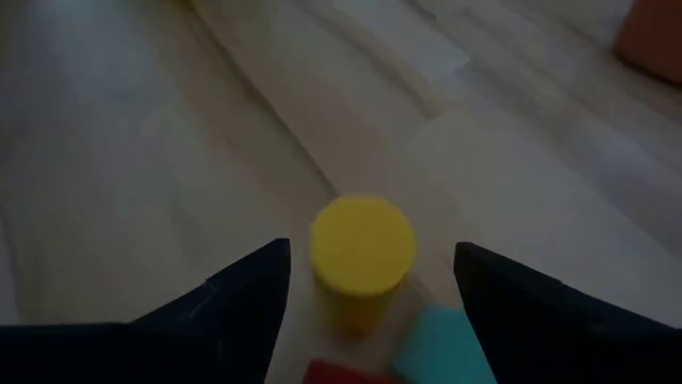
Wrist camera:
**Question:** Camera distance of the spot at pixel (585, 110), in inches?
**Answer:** 8.4

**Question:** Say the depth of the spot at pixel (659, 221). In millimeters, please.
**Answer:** 172

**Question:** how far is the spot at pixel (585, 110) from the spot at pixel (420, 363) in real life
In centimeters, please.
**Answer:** 19.0

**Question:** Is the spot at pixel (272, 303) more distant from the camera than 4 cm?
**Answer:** yes

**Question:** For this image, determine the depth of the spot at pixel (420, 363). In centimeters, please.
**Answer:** 12.1

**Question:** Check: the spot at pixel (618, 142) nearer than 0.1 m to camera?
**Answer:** no

